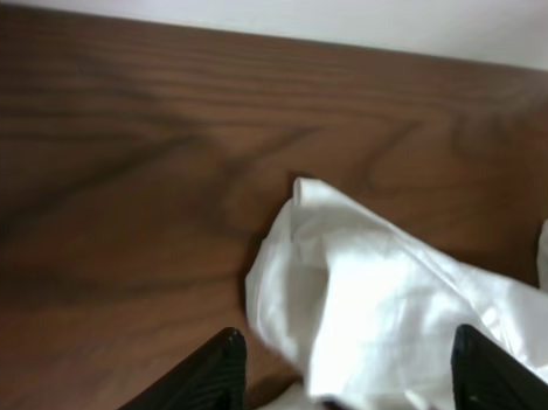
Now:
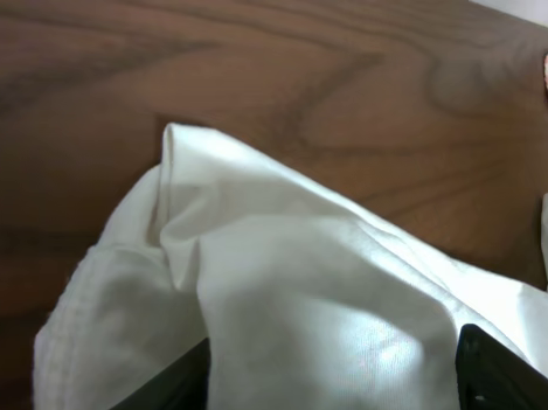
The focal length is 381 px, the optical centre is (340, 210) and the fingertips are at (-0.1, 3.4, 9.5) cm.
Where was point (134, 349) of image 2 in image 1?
[288, 295]
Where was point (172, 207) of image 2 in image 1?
[299, 221]
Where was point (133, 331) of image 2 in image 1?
[287, 286]
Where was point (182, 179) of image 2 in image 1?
[304, 207]
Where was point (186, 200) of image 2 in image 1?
[306, 218]
